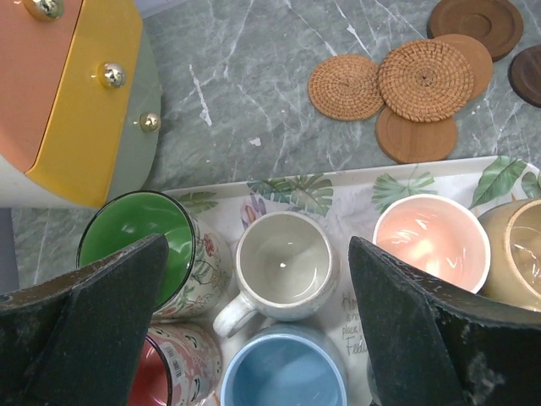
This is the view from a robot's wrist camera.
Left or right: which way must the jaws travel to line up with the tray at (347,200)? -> Right.
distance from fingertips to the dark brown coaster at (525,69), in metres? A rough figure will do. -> 0.43 metres.
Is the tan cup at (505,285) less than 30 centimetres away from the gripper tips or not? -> Yes.
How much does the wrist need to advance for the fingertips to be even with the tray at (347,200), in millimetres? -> 158 millimetres.
